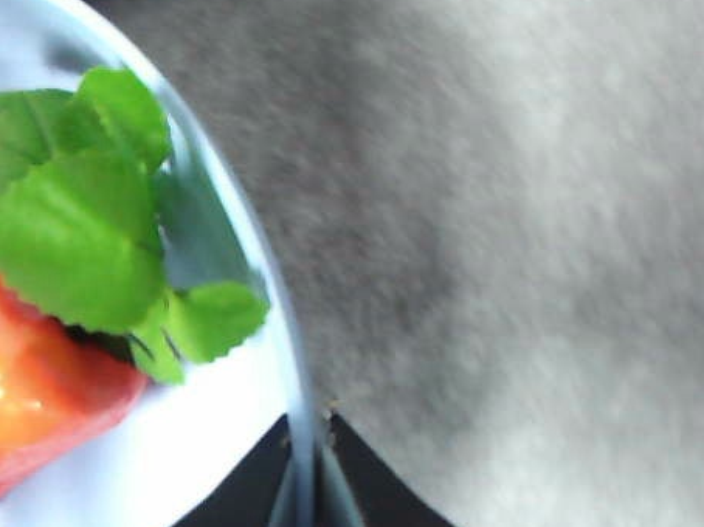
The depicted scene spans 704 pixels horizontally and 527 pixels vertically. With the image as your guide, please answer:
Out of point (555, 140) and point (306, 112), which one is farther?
point (306, 112)

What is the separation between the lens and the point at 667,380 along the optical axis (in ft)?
0.486

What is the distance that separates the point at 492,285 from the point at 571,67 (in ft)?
0.168

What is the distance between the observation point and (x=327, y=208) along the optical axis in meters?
0.191

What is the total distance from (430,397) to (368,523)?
0.288 feet

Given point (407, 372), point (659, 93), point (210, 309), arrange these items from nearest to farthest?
point (210, 309) → point (659, 93) → point (407, 372)

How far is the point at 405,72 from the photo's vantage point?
0.181 m

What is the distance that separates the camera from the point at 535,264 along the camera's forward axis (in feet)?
0.533

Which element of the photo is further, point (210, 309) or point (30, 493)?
point (30, 493)

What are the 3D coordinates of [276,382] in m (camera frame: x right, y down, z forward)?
(-0.016, 0.025, 0.144)

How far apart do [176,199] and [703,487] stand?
122 mm

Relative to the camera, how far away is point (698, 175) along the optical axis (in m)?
0.147

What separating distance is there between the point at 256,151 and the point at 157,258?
0.091m

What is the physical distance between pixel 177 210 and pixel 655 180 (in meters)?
0.099

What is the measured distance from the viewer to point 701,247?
146 millimetres

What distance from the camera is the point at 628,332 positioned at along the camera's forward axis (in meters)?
0.152

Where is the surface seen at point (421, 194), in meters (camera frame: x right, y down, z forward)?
(0.017, -0.017, 0.177)

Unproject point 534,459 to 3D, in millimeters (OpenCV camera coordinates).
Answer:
(42, 45, 161)

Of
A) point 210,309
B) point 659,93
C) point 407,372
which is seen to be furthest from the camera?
point 407,372

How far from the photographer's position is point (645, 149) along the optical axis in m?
0.152

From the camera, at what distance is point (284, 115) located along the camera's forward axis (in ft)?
0.655

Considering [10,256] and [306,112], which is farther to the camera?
[306,112]
